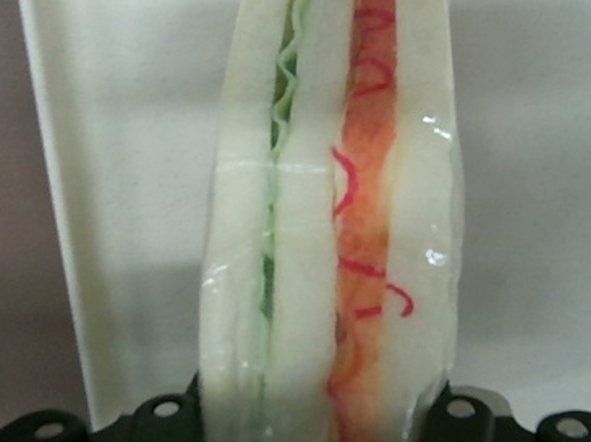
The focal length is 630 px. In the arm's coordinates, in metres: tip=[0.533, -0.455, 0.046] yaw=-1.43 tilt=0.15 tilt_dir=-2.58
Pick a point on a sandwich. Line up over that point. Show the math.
Sandwich: at (334, 293)
Spot straight below the gripper: (331, 355)
Gap right in the image ≈ 0.002 m
Gap up in the image ≈ 0.040 m
Image right, in the arm's axes = (cos(yaw), sin(yaw)) = (cos(-1.43), sin(-1.43)) = (0.140, -0.990)
Image up, in the arm's axes = (-sin(yaw), cos(yaw)) = (0.990, 0.140)
Move = gap right × image right + gap up × image up = 0.002 × (0.140, -0.990) + 0.040 × (0.990, 0.140) = (0.040, 0.004) m
New position = tip + move = (0.533, -0.455) + (0.040, 0.004) = (0.573, -0.451) m
Distance to move = √(0.040² + 0.004²) = 0.040 m
Lined up already (within 0.02 m)? 0.040 ≥ 0.02, so no
